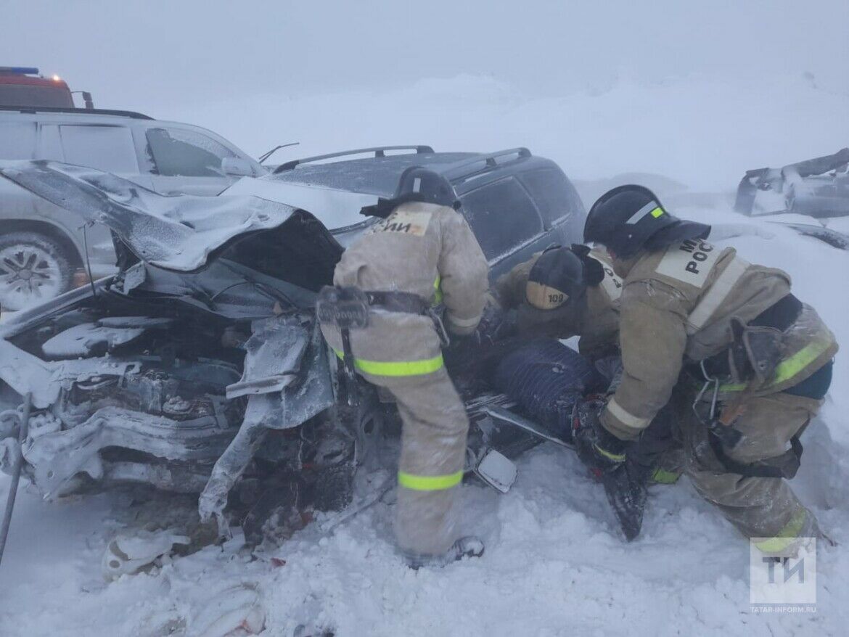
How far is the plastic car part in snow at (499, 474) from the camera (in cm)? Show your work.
Endpoints: (480, 458), (514, 483)
Physical span ≈ 19.9 cm
Span in pixels = √((514 - 480)² + (483 - 458)²) = 42 px
Focal length ≈ 560 px
Depth = focal length · physical span / span in pixels = 560 · 19.9 / 42 = 265.3 cm
